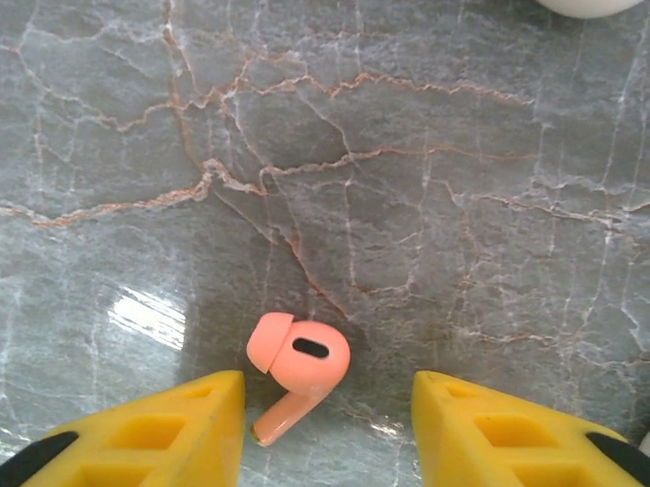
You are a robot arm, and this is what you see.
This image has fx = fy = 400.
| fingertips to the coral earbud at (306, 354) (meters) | 0.018 |
